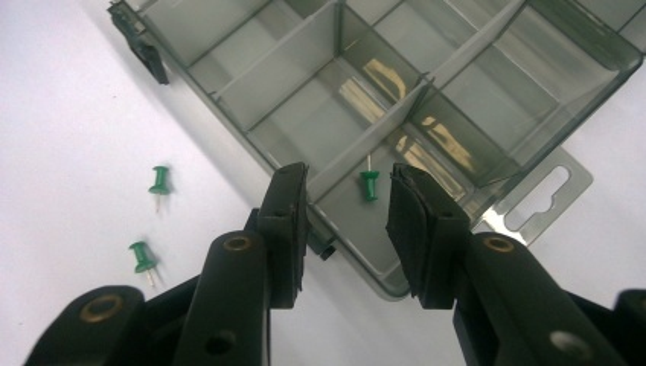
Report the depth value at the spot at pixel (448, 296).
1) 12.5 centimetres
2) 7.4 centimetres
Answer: 2
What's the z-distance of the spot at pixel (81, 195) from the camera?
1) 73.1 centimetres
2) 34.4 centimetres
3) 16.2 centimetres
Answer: 3
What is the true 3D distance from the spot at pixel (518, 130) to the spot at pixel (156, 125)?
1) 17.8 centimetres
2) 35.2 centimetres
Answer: 1
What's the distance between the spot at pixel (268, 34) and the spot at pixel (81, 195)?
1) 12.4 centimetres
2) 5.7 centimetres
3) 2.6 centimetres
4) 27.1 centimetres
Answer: 1
